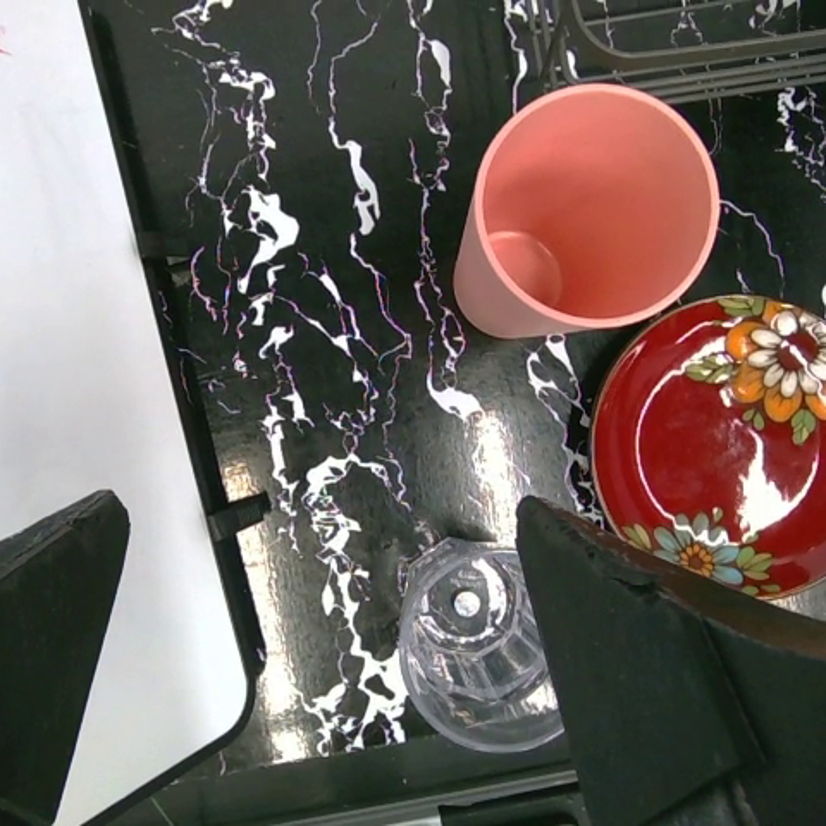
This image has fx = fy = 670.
Is the pink cup closer to the image's right edge than to its left edge?
Answer:
Yes.
Splitting the photo down the middle, which half would be wrong to throw away if the pink cup is needed, left or right?
Answer:
Right.
Where would you grab the dish rack at (634, 30), its right or left side, to pull it in toward the middle of the image?
Answer:
Left.
